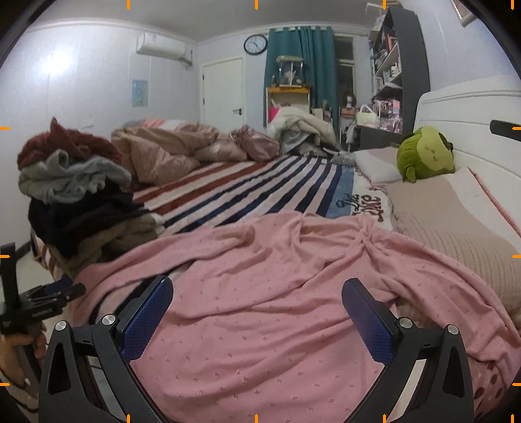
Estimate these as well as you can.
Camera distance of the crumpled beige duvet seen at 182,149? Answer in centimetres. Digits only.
92.0
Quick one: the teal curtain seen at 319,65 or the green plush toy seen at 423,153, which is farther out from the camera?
teal curtain
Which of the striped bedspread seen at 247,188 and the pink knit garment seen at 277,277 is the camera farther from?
striped bedspread
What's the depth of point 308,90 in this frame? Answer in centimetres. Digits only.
233.6
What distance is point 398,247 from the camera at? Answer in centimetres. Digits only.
27.5
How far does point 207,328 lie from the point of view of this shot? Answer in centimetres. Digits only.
21.9
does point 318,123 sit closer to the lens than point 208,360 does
no
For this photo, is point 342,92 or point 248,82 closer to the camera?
point 342,92
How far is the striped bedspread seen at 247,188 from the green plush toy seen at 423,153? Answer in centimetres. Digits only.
69.9
